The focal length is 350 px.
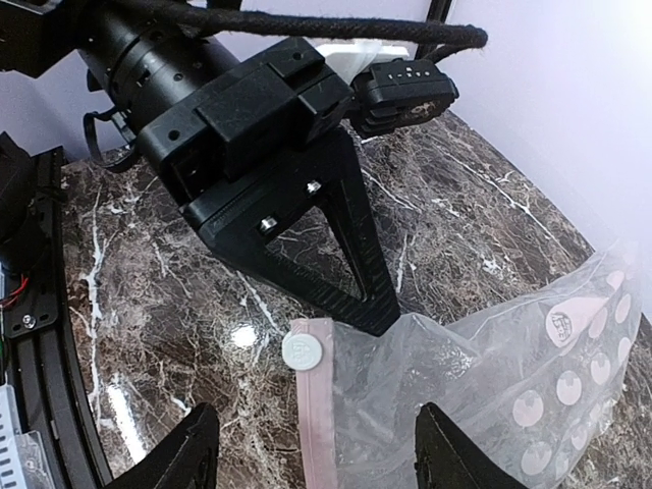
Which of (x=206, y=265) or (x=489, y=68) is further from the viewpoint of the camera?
(x=489, y=68)

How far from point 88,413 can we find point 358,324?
26.1 centimetres

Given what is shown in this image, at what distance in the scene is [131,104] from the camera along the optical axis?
0.387 ft

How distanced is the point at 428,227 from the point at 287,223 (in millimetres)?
334

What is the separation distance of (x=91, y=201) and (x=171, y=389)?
0.863 feet

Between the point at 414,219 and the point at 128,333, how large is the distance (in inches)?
13.74

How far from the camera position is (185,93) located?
0.359 feet

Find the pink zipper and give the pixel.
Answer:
(318, 418)

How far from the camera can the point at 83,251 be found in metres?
0.330

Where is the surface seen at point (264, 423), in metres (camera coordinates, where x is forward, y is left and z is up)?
(0.260, 0.043, -0.146)

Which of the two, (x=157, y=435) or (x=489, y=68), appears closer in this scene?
(x=157, y=435)

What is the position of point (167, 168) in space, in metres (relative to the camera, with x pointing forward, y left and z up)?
(0.090, 0.042, 0.021)

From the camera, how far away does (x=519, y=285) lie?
0.387 meters

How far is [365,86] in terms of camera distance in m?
0.142

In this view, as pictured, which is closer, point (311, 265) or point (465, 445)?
point (465, 445)

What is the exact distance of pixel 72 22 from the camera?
0.376 feet

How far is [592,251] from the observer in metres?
0.456

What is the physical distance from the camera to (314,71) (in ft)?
0.333

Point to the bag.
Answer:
[478,377]
